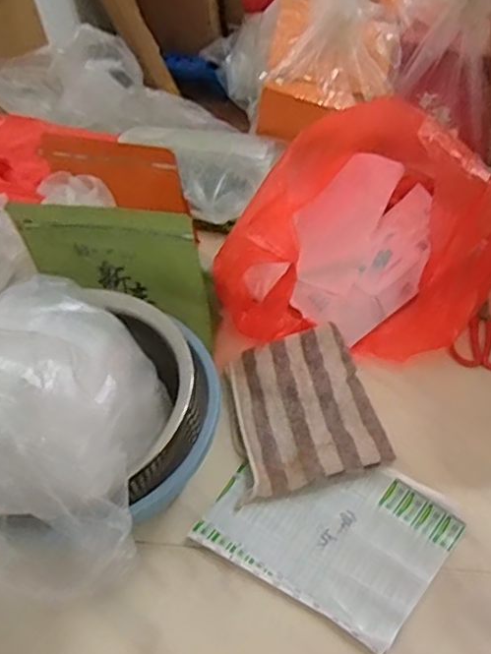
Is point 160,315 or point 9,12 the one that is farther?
point 9,12

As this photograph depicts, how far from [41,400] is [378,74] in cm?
88.9

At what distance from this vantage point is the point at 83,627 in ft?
1.969

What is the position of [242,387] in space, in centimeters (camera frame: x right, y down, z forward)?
(0.0, 8.7, 77.3)

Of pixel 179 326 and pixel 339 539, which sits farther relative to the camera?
pixel 179 326

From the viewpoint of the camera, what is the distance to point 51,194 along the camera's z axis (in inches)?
30.82

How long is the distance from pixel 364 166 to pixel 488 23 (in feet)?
1.447

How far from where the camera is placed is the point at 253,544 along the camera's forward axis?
646mm

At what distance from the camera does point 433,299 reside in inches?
31.05

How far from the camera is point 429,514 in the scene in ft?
2.116

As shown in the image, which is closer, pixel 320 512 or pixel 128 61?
pixel 320 512

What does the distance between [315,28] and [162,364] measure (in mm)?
743

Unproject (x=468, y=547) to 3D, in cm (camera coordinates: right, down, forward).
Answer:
(26.7, 26.4, 61.3)

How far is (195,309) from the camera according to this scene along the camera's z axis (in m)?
0.805

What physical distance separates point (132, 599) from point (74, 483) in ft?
0.707

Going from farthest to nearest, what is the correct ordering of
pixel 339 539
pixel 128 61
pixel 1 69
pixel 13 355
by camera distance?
pixel 128 61
pixel 1 69
pixel 339 539
pixel 13 355

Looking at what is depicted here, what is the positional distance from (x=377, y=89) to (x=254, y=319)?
0.552 meters

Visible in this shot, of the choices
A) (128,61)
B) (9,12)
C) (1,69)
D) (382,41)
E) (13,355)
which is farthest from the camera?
(9,12)

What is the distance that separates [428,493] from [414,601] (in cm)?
13.8

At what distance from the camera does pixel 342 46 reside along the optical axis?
1.112m

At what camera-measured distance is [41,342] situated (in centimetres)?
51.2

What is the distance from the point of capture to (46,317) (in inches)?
23.52

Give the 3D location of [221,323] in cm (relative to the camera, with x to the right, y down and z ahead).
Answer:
(-2.9, 0.1, 86.9)
